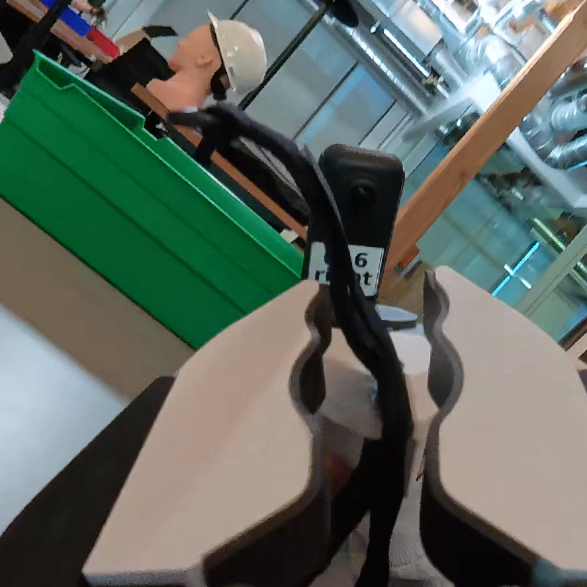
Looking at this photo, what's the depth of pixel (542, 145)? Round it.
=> 405 cm
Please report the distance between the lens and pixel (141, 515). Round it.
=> 7 cm
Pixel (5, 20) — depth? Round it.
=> 344 cm
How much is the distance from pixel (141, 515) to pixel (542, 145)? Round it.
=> 464 cm
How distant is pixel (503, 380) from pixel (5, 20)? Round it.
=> 401 cm
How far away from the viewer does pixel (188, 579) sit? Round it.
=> 6 cm
